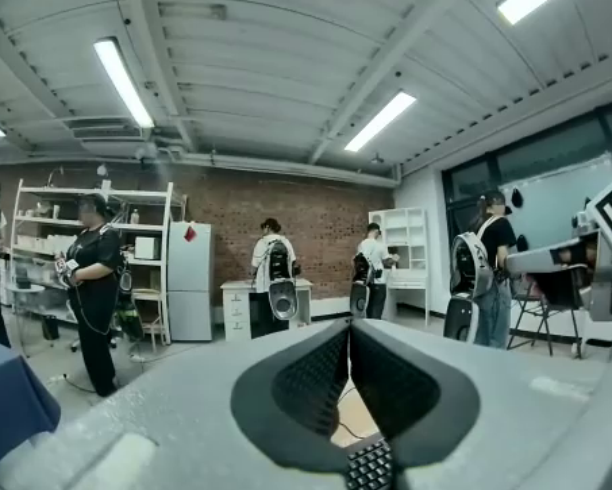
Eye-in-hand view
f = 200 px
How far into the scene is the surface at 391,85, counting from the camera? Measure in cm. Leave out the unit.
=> 164.9
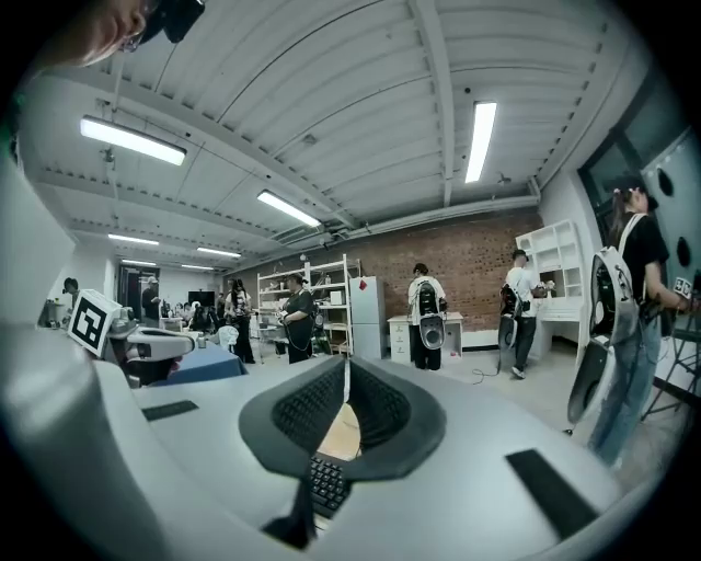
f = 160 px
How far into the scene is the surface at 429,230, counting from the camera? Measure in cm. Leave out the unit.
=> 306.8
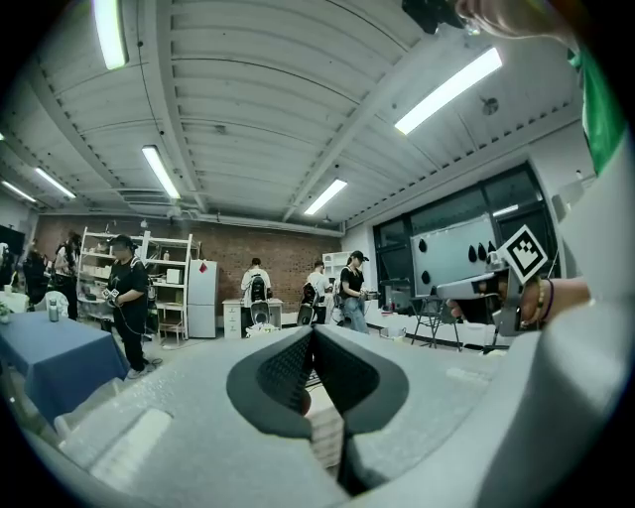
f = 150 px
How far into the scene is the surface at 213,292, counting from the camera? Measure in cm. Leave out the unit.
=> 251.2
